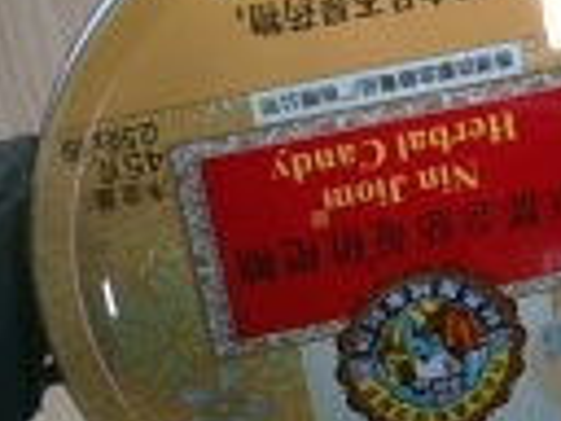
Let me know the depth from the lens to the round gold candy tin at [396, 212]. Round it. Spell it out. eight centimetres
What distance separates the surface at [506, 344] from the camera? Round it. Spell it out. nine centimetres
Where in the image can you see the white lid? not visible
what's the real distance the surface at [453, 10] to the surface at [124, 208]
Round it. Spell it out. three centimetres
